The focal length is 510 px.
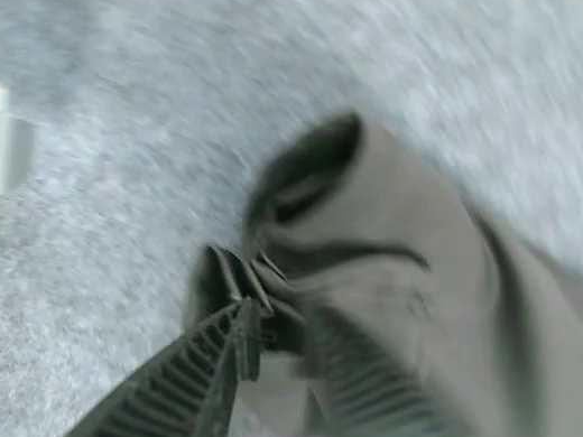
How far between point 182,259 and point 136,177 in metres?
0.05

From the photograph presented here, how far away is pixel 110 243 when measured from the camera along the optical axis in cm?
24.9

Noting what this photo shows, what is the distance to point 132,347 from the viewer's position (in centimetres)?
24.2

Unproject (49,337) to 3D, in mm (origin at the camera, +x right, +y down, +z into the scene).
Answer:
(-115, 57, 247)

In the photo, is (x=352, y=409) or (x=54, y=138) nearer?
(x=352, y=409)

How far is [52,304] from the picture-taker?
0.817 ft

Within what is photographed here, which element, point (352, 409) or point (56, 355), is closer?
point (352, 409)

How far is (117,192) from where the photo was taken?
25.2 cm

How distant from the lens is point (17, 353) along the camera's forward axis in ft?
0.81

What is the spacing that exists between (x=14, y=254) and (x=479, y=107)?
23.6 cm

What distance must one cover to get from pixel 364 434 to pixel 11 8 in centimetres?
28.3

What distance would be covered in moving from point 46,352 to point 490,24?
0.869 ft

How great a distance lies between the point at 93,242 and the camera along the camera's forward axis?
0.822 feet

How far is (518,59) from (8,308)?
27.3cm

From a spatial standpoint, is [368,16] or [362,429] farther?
[368,16]

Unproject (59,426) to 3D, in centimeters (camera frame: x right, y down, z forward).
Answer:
(-10.8, 9.7, 24.3)

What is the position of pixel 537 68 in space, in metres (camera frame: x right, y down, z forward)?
(0.118, -0.072, 0.241)

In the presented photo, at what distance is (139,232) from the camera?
248mm

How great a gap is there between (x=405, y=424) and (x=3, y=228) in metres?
0.23

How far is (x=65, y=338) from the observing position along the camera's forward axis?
0.808 ft

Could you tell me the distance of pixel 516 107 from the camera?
24.0 centimetres
